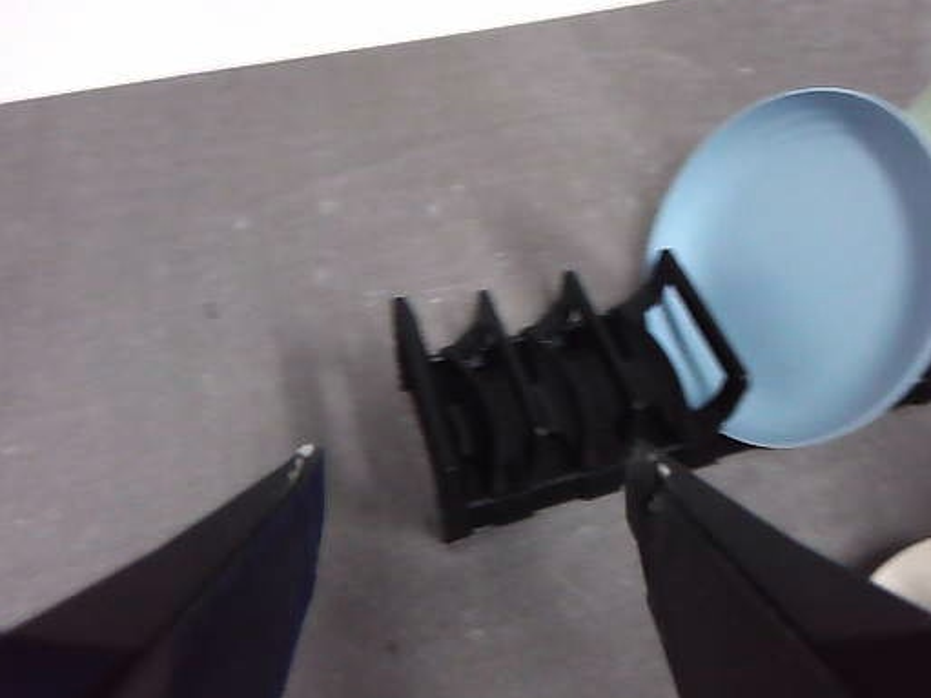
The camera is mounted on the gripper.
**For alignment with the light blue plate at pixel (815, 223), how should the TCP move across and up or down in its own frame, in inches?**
Right 8 inches; down 2 inches.

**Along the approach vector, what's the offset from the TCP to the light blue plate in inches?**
Around 14 inches.

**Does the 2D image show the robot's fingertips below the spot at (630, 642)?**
No.

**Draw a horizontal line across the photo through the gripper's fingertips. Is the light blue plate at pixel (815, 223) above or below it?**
Above.

